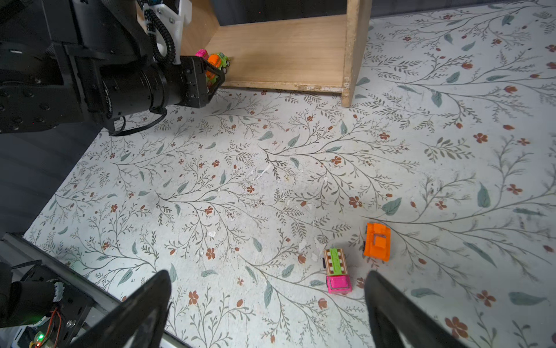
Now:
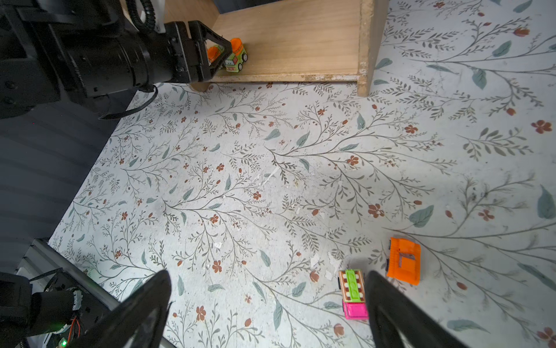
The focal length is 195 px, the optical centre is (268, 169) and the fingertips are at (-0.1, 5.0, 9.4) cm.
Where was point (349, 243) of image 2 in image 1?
[332, 229]
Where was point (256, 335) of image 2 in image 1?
[247, 313]
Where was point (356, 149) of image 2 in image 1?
[339, 150]
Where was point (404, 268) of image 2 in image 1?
[377, 245]
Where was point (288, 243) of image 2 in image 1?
[278, 230]
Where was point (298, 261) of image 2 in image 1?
[288, 246]
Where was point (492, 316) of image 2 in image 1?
[444, 284]
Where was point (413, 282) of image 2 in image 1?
[384, 258]
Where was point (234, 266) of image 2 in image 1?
[227, 252]
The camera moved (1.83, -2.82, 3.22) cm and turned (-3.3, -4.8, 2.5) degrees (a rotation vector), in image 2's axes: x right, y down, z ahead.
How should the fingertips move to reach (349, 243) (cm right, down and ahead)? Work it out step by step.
In image 1: (332, 229)
Lens distortion: small
With the camera's turn undone = (332, 229) rotated by (3.3, 4.8, -2.5) degrees = (352, 215)
Parallax in y = 215 - 243 = -28 px
Pixels from centre = 215 - 169 = 46 px
Depth = (focal length × move down - pixels from centre × move ahead) / parallax = (195 × (-2.82) - 46 × 3.22) / (-28) = (-549.9 - 148.12) / (-28) = -698.02 / (-28) = 24.9 cm
Right of the camera ≈ 10.5 cm
Down from the camera ≈ 8.9 cm
Offset = (right, down, depth) - fingertips = (10.5, 8.9, 24.9) - (-0.1, 5.0, 9.4) = (10.6, 3.9, 15.5) cm
If I closed now, would that point be between the fingertips? no
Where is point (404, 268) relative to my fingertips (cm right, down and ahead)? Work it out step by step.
In image 1: (377, 245)
Lens distortion: small
With the camera's turn undone = (377, 245) rotated by (3.3, 4.8, -2.5) degrees = (400, 231)
Parallax in y = 231 - 268 = -37 px
Pixels from centre = 231 - 169 = 62 px
Depth = (focal length × move down - pixels from centre × move ahead) / parallax = (195 × (-2.82) - 62 × 3.22) / (-37) = (-549.9 - 199.64) / (-37) = -749.54 / (-37) = 20.3 cm
Right of the camera ≈ 14.3 cm
Down from the camera ≈ 9.7 cm
Offset = (right, down, depth) - fingertips = (14.3, 9.7, 20.3) - (-0.1, 5.0, 9.4) = (14.4, 4.7, 10.9) cm
If I closed now, would that point be between the fingertips? no
